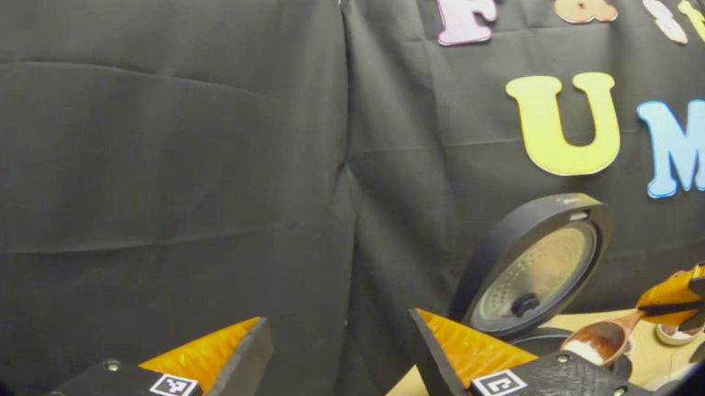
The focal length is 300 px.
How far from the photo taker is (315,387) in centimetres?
79.7

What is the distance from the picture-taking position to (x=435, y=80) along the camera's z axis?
0.845 m

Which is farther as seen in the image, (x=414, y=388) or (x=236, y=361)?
(x=414, y=388)

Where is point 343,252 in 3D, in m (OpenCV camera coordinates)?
(-0.029, 0.204, 0.944)

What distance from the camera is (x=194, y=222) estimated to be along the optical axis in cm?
57.3

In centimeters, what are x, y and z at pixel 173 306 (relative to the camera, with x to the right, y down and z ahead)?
(-37.9, 27.9, 50.8)

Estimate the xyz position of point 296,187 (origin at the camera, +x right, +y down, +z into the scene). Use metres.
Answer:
(-0.158, -0.033, 0.818)

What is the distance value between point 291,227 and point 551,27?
3.635 feet

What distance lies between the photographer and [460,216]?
804 millimetres

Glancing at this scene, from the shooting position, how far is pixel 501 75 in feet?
2.418

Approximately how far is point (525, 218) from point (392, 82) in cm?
81.1

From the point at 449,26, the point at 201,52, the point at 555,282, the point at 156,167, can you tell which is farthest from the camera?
the point at 449,26

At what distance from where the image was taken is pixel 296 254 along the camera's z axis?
0.798m

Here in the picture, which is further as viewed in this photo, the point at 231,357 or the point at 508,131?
the point at 508,131

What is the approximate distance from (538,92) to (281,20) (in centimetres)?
86.2

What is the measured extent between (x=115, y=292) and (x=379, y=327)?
85.9 centimetres

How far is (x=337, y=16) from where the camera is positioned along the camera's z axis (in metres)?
1.029

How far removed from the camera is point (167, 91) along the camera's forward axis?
510 millimetres

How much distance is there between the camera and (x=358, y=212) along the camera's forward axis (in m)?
0.976

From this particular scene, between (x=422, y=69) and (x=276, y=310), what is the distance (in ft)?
3.126

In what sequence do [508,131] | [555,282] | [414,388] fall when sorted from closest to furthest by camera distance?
[555,282]
[414,388]
[508,131]

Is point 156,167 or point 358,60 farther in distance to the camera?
point 358,60

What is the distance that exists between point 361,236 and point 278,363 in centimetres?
53.5
